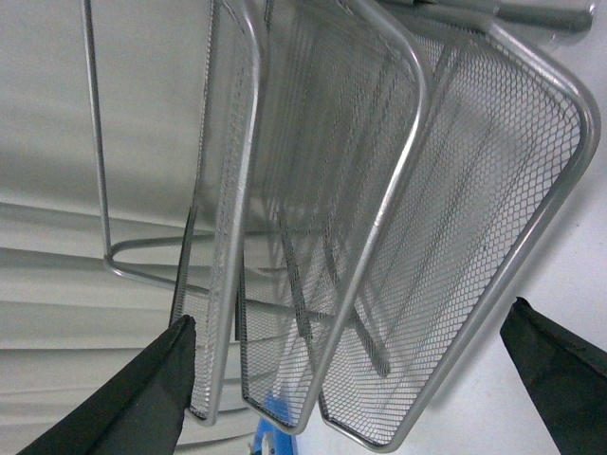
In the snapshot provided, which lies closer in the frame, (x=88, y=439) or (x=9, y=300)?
(x=88, y=439)

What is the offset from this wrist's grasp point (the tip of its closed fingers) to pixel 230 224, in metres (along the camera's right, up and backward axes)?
(-0.037, 0.026, -0.052)

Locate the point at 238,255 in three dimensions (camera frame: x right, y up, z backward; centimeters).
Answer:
(-2.8, -1.0, -15.9)

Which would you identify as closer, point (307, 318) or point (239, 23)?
point (239, 23)

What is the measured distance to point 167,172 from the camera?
1.511 ft

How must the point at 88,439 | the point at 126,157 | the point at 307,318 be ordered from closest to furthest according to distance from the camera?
the point at 88,439, the point at 307,318, the point at 126,157

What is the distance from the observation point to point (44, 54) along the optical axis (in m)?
0.36

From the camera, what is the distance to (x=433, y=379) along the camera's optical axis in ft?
0.65

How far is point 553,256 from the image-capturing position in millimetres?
185

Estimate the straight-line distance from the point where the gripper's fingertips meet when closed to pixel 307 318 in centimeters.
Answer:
21.9

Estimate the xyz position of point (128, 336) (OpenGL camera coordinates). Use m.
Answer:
(-0.272, -0.161, -0.582)

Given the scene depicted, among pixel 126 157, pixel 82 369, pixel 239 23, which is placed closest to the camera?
pixel 239 23

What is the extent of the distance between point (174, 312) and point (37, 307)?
338 millimetres

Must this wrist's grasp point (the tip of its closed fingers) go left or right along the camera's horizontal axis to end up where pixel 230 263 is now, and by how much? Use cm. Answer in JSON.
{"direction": "left", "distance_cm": 3.9}

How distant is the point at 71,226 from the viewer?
442 millimetres

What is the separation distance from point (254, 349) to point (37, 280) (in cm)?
35.1

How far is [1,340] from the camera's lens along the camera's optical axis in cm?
52.9

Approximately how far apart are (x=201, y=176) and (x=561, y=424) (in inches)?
17.66

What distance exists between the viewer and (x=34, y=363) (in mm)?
569

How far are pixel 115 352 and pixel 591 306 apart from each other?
0.63 metres

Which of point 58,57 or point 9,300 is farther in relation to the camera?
point 9,300

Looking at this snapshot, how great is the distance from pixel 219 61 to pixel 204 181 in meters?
0.15

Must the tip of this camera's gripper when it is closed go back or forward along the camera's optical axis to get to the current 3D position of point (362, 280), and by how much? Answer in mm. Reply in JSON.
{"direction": "forward", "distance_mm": 70}

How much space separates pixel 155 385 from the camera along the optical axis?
7.7 centimetres

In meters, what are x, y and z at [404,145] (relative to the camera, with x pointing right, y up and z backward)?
(0.037, 0.032, -0.141)

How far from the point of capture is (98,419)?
65 mm

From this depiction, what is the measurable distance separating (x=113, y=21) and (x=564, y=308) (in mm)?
421
